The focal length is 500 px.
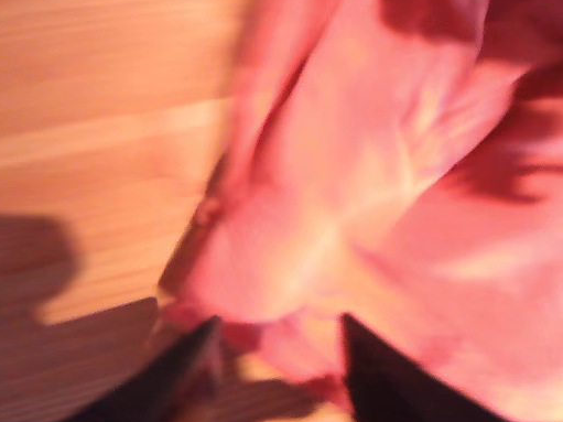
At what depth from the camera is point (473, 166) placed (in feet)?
0.672

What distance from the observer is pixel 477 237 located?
0.205 meters

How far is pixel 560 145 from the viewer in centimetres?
20.9

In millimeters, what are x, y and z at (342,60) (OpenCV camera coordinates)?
(24, -60, 199)

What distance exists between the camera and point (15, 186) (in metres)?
0.184

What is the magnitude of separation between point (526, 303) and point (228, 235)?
125 millimetres

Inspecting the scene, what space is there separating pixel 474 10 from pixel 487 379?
0.487 feet

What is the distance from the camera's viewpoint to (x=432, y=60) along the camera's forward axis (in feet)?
0.668

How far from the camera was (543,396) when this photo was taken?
207 mm

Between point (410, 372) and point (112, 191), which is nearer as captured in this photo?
point (410, 372)

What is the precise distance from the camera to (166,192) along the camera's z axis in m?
0.190

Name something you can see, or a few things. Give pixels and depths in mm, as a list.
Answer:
- cloth (398, 194): 201 mm

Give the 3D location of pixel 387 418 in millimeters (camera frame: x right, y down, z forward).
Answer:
(20, 39, 93)

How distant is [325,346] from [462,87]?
118mm

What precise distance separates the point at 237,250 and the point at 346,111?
7.0 centimetres

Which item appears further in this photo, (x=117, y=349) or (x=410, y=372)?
(x=117, y=349)

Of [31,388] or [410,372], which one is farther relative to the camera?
[31,388]

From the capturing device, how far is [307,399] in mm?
196
